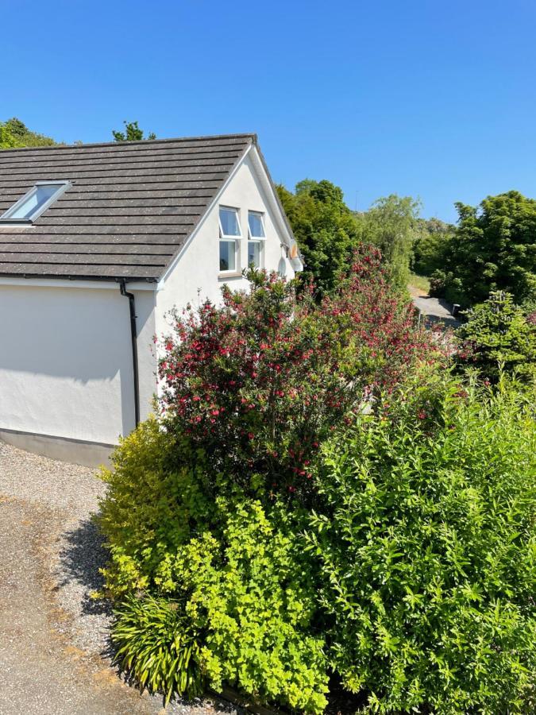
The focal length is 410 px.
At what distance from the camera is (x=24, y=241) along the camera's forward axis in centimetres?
871

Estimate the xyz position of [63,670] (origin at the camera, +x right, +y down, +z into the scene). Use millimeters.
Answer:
(-2195, 3348, 4418)

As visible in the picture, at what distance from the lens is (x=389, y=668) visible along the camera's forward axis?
12.5 ft

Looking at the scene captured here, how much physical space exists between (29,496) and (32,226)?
5.71 m

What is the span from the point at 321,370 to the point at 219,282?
626cm

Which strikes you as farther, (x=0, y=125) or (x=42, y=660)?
(x=0, y=125)

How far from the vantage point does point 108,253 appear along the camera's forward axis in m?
7.86

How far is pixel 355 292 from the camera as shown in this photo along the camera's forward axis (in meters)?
10.7

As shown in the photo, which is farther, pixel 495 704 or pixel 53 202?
pixel 53 202

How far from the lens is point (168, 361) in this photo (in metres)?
5.11

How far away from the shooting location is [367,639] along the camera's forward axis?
149 inches

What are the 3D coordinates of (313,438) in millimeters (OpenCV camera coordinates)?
(521, 927, 4742)

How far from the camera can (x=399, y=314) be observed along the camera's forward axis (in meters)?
9.66

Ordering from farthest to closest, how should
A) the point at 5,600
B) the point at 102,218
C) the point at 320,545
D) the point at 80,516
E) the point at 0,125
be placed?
the point at 0,125, the point at 102,218, the point at 80,516, the point at 5,600, the point at 320,545

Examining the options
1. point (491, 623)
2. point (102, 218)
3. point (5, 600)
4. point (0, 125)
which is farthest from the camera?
point (0, 125)

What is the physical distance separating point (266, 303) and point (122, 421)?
4893 mm

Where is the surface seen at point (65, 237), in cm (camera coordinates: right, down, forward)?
(-419, -249, 853)

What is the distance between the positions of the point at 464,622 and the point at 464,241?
3325 cm

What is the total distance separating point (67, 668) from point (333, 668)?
286 centimetres

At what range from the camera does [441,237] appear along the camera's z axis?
1941 inches

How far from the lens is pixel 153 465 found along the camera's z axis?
5.73 metres

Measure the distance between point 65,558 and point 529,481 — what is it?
6073mm

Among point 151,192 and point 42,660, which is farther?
point 151,192
